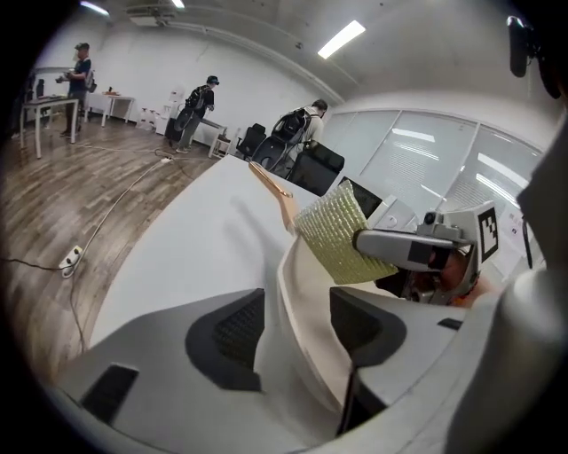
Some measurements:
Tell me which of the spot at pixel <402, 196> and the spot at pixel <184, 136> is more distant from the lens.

spot at pixel <184, 136>

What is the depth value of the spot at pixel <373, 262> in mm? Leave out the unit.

121

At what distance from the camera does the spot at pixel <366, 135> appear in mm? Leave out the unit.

1851

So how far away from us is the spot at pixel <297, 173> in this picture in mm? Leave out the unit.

1259

